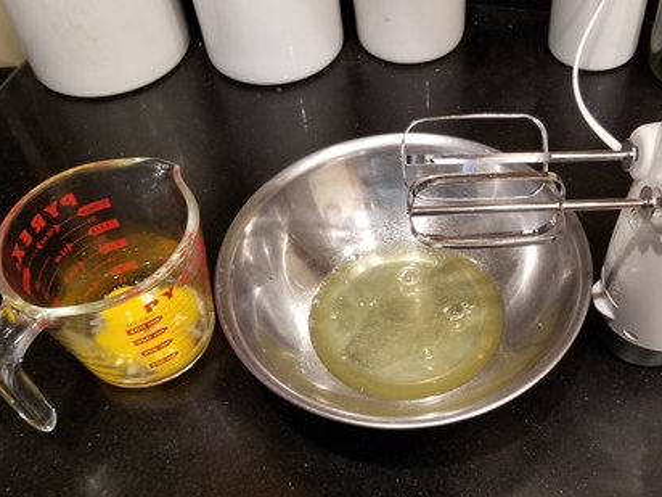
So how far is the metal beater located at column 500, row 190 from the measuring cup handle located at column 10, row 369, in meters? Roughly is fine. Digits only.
0.32
